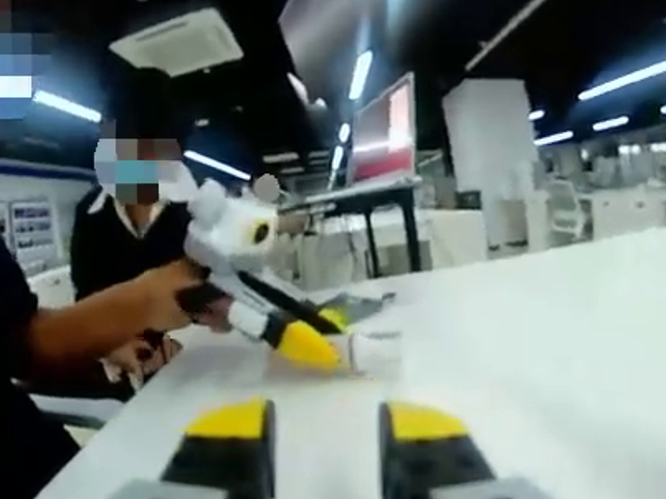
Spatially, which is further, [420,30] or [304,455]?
[420,30]

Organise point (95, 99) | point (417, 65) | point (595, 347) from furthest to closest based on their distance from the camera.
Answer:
1. point (417, 65)
2. point (95, 99)
3. point (595, 347)

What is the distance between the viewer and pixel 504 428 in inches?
7.33

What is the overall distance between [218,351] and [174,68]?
341.2 centimetres

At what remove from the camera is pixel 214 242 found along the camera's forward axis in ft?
0.952

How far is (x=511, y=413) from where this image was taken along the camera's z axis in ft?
0.659

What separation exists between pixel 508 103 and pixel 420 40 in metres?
1.868

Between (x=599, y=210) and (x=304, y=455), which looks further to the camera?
(x=599, y=210)

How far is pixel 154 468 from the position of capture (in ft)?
0.552

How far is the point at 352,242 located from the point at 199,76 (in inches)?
113.93

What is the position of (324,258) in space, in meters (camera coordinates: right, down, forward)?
(-0.048, 0.052, 2.019)

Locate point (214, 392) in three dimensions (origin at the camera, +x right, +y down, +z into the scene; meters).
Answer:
(-0.106, 0.127, 0.278)

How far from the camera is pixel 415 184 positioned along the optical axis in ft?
2.380

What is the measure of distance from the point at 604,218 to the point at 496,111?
2791 millimetres

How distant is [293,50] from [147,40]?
6.646ft

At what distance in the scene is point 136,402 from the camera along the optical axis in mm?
255

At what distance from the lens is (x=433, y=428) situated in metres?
0.090

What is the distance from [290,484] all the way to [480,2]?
378.8 centimetres

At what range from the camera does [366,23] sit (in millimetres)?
719

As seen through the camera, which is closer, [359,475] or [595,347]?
[359,475]

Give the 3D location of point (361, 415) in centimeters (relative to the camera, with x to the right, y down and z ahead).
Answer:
(2.1, 12.1, 23.2)

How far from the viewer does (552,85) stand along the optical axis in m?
4.400

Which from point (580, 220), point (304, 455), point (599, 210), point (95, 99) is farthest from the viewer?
point (95, 99)
